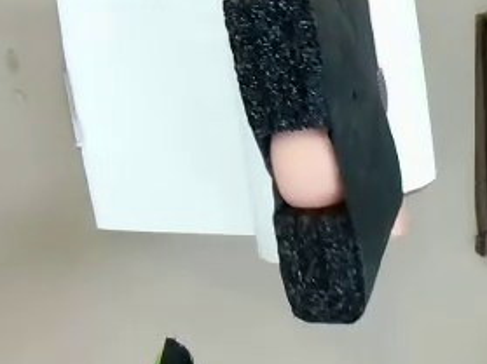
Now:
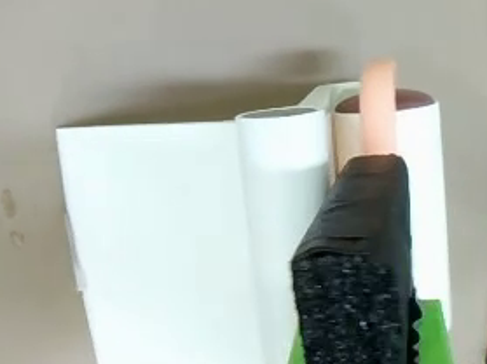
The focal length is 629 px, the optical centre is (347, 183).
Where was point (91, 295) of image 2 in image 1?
[88, 149]
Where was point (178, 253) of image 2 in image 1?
[167, 88]
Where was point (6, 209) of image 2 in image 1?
[9, 70]
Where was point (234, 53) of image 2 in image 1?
out of view
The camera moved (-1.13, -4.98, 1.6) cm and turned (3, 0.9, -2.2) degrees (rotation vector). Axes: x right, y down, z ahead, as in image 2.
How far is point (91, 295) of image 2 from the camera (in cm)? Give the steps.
In image 1: (88, 149)
Lens distortion: too large to triangulate
Depth by eye ≈ 23.4 cm
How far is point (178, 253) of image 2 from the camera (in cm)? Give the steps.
In image 1: (167, 88)
Lens distortion: too large to triangulate
Depth by eye ≈ 20.9 cm
